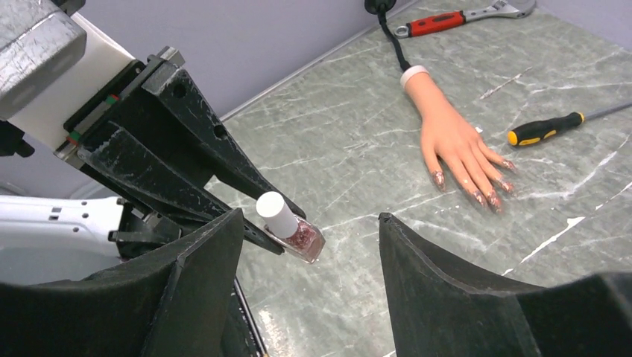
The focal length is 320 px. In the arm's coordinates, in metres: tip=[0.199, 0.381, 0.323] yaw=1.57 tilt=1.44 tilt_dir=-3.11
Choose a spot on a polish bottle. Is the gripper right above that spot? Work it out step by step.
Polish bottle: pixel (291, 230)
Going straight down, the gripper lands at: (385, 321)
Error right in the picture: about -0.024 m
Error up in the picture: about 0.012 m
Picture right, in the arm's axes = (cos(yaw), sin(yaw)) = (cos(1.57), sin(1.57)) = (0.001, 1.000)
Picture up, in the arm's axes = (-sin(yaw), cos(yaw)) = (-1.000, 0.001)
Move = error right * picture right + error up * picture up = -0.024 * (0.001, 1.000) + 0.012 * (-1.000, 0.001) = (-0.012, -0.024) m
Target = tip + move = (0.199, 0.381) + (-0.012, -0.024) = (0.187, 0.357) m
Length of the move = sqrt((-0.012)^2 + (-0.024)^2) = 0.027 m
Lined up (within 0.02 m)? 0.027 >= 0.02, so no
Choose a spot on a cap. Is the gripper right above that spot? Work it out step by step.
Cap: pixel (273, 210)
Going straight down, the gripper lands at: (385, 321)
Error right in the picture: about -0.025 m
Error up in the picture: about 0.014 m
Picture right, in the arm's axes = (cos(yaw), sin(yaw)) = (cos(1.57), sin(1.57)) = (0.001, 1.000)
Picture up, in the arm's axes = (-sin(yaw), cos(yaw)) = (-1.000, 0.001)
Move = error right * picture right + error up * picture up = -0.025 * (0.001, 1.000) + 0.014 * (-1.000, 0.001) = (-0.014, -0.025) m
Target = tip + move = (0.199, 0.381) + (-0.014, -0.025) = (0.185, 0.356) m
Length of the move = sqrt((-0.014)^2 + (-0.025)^2) = 0.029 m
Lined up (within 0.02 m)? 0.029 >= 0.02, so no
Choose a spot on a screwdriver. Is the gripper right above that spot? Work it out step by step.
Screwdriver: pixel (532, 132)
Going straight down, the gripper lands at: (385, 321)
Error right in the picture: about 0.231 m
Error up in the picture: about 0.231 m
Picture right, in the arm's axes = (cos(yaw), sin(yaw)) = (cos(1.57), sin(1.57)) = (0.001, 1.000)
Picture up, in the arm's axes = (-sin(yaw), cos(yaw)) = (-1.000, 0.001)
Move = error right * picture right + error up * picture up = 0.231 * (0.001, 1.000) + 0.231 * (-1.000, 0.001) = (-0.231, 0.231) m
Target = tip + move = (0.199, 0.381) + (-0.231, 0.231) = (-0.032, 0.612) m
Length of the move = sqrt((-0.231)^2 + 0.231^2) = 0.327 m
Lined up (within 0.02 m)? 0.327 >= 0.02, so no
